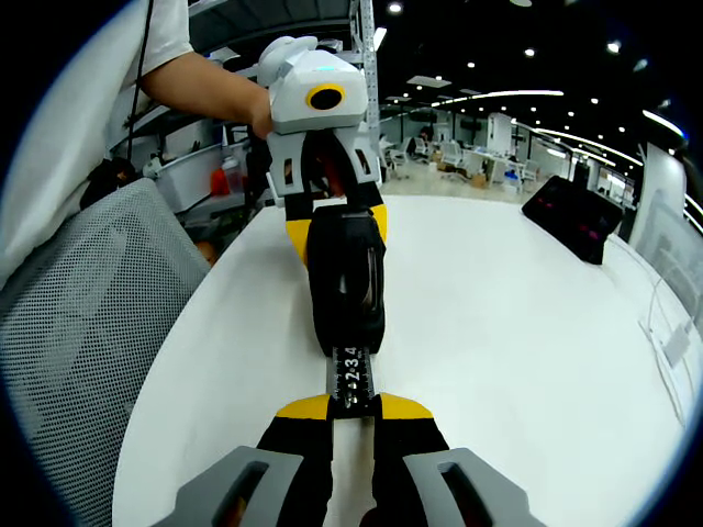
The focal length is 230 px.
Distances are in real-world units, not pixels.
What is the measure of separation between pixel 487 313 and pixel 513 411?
0.09 metres

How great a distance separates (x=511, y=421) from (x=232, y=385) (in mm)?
180

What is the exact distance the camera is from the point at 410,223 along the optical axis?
335mm

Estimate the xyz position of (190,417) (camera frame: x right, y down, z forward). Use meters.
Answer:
(-0.107, 0.090, 0.103)

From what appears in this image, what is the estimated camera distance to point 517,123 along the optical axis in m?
3.48

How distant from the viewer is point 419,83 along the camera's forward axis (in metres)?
3.87

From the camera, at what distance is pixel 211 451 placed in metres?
0.09

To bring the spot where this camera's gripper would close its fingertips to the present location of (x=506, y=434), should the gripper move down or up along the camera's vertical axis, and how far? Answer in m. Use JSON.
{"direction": "down", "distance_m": 0.029}

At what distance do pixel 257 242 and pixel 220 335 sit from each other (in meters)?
0.18

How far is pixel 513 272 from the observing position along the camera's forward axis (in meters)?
0.22

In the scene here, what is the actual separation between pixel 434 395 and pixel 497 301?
117mm

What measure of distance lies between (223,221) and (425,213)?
1.42m

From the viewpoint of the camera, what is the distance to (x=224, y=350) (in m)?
0.15

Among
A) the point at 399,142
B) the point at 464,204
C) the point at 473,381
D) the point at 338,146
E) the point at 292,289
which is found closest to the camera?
the point at 473,381

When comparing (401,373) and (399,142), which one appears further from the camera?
(399,142)

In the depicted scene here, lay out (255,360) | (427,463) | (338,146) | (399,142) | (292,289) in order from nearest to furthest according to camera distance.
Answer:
(427,463), (255,360), (338,146), (292,289), (399,142)

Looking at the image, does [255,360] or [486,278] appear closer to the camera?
[255,360]

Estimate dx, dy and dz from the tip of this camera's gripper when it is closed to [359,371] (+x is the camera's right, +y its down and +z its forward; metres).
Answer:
(-0.001, -0.008, 0.002)

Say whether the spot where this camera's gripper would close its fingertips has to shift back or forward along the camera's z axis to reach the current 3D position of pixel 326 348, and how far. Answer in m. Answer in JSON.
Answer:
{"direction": "forward", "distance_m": 0.021}

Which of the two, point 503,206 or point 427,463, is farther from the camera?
point 503,206

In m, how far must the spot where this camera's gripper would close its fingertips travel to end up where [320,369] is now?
0.03

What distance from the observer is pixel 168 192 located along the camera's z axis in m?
0.81

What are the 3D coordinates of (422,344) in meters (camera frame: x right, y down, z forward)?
(0.048, 0.046, 0.156)

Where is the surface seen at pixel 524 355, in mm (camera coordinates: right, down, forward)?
(128, 57, 135)

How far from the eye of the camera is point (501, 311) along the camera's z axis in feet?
0.58

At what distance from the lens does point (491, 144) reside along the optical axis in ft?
13.17
